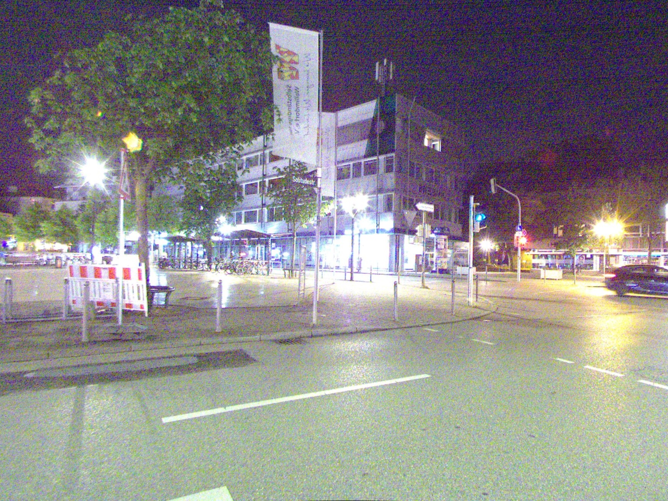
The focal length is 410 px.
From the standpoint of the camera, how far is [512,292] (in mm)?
17549

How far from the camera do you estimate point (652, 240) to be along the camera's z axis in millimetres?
43826

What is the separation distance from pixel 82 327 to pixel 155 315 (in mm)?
2298

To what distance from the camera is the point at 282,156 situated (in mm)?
8176

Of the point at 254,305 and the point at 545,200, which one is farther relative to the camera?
the point at 545,200

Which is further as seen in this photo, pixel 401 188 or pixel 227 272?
pixel 401 188

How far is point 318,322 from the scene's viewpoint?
335 inches

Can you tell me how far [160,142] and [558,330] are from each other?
29.9 ft

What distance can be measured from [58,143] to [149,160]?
1.67 metres

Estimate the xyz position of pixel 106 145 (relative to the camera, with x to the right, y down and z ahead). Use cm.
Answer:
(-495, -221, 921)

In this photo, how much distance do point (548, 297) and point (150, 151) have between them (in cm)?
1451

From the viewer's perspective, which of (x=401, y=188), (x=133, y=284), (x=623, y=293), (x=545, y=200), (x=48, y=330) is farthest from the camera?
(x=545, y=200)

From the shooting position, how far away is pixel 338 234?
4453 centimetres

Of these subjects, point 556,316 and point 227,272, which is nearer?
point 556,316

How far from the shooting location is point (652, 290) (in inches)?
691

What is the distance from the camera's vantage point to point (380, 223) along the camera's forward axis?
38.5 meters

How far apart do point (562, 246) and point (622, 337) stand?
165 ft

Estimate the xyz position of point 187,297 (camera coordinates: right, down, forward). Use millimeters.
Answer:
(-4247, 1305, 12179)

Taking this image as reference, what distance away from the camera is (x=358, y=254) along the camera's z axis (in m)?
37.8

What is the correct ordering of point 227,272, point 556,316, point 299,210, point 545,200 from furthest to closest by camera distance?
point 545,200 > point 227,272 > point 299,210 > point 556,316

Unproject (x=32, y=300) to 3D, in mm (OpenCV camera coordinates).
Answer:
(-7534, 1218, 10661)

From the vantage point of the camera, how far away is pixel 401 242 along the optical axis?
3975 cm

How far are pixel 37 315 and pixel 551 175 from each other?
69.6 m
